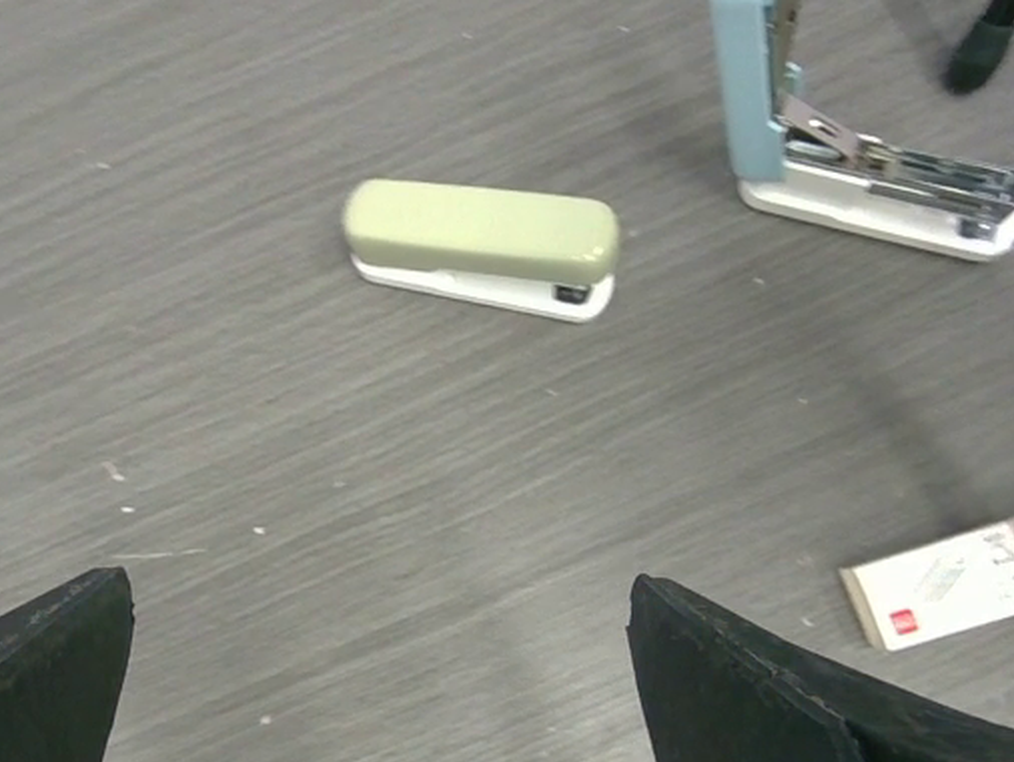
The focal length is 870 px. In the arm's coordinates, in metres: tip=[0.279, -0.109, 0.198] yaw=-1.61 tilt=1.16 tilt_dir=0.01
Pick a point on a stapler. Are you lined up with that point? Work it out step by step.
Stapler: pixel (820, 175)
Going straight down, the gripper lands at: (429, 667)
Offset right in the picture: about 0.152 m
Offset up in the picture: about 0.180 m
Picture right, in the arm's axes = (cos(yaw), sin(yaw)) = (cos(-1.61), sin(-1.61)) = (-0.039, -0.999)
Picture up, in the arm's axes = (-sin(yaw), cos(yaw)) = (0.999, -0.039)
Move = offset right * picture right + offset up * picture up = 0.152 * (-0.039, -0.999) + 0.180 * (0.999, -0.039) = (0.174, -0.159) m
Target = tip + move = (0.279, -0.109) + (0.174, -0.159) = (0.453, -0.268) m
Distance to move = sqrt(0.174^2 + (-0.159)^2) = 0.236 m
Lined up (within 0.02 m)? 0.236 >= 0.02, so no
